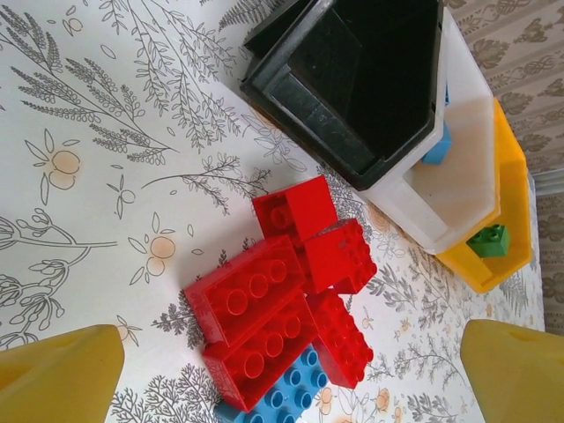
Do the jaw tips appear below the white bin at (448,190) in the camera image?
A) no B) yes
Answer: B
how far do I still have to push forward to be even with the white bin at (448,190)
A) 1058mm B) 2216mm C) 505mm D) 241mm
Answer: D
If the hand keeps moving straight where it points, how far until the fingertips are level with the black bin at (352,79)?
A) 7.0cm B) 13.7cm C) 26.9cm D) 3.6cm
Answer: C
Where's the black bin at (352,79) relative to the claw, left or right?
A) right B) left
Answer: A
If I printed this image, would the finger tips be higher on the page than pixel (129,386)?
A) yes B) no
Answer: A
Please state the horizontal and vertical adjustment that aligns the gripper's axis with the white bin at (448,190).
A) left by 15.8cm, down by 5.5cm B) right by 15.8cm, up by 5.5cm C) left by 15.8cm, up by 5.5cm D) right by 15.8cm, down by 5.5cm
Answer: D
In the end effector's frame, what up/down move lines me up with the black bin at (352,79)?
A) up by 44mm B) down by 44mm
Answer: A
